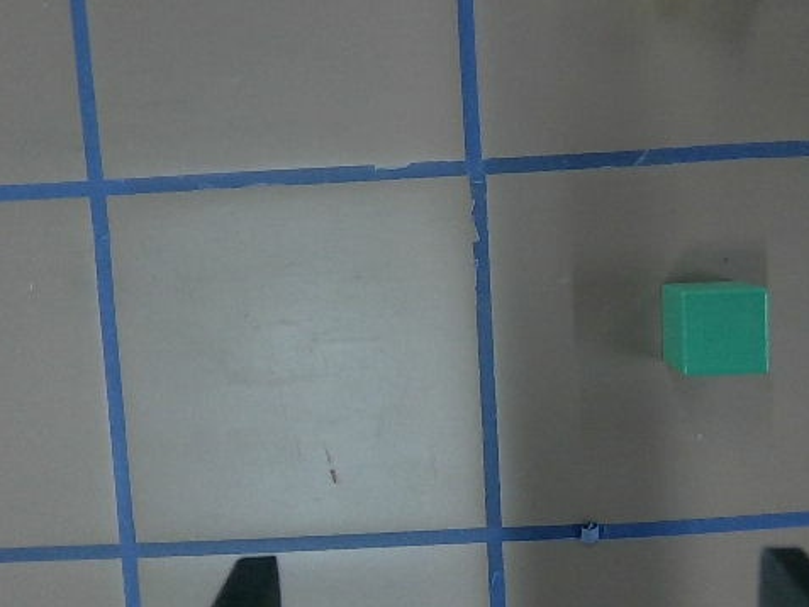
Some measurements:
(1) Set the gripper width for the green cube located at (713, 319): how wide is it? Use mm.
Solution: 59 mm
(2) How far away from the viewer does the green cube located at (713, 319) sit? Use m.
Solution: 0.447 m
